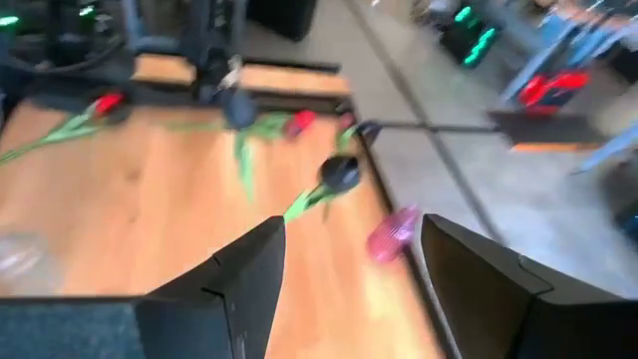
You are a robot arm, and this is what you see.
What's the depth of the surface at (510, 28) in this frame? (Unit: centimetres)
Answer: 295.7 centimetres
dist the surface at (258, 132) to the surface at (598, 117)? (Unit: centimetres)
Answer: 407.6 centimetres
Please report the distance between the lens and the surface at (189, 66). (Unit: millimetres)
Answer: 690 millimetres
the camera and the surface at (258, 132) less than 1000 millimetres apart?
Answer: yes
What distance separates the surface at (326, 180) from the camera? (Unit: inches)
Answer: 12.0 inches
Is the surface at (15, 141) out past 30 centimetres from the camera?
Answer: yes
